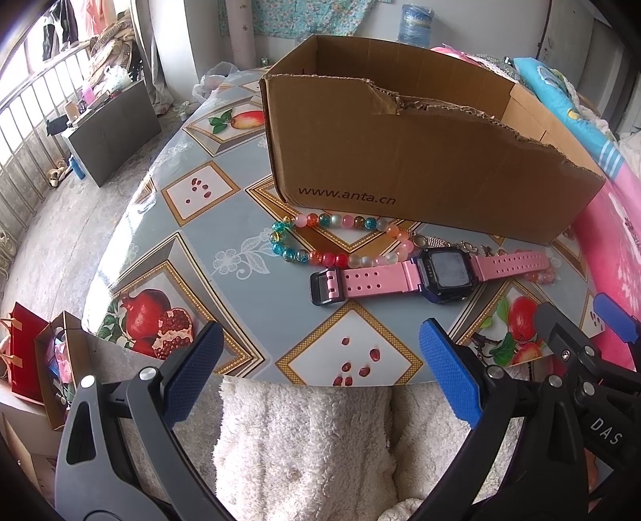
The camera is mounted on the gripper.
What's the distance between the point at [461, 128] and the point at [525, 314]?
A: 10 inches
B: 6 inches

B

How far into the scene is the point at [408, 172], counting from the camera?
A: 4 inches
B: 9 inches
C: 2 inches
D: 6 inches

D

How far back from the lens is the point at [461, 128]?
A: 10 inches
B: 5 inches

B

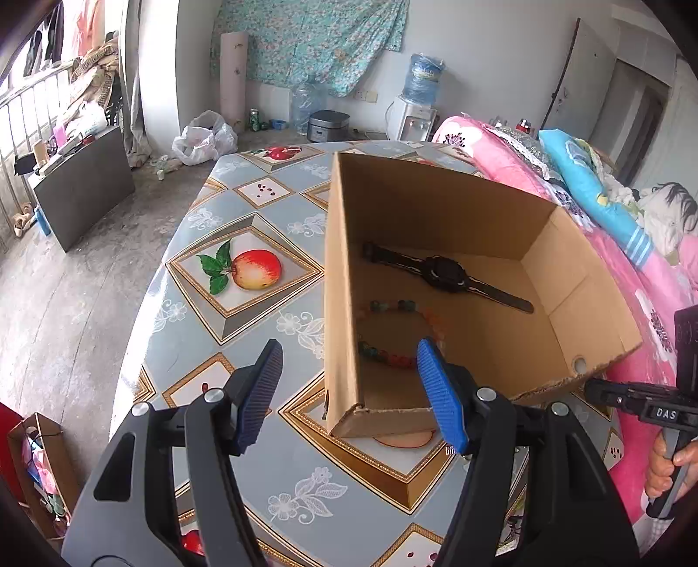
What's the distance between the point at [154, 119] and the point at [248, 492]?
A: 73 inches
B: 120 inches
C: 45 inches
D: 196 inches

A

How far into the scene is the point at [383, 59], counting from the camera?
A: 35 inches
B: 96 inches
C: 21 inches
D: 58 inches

D

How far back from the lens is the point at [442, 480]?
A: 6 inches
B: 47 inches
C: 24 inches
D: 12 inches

A

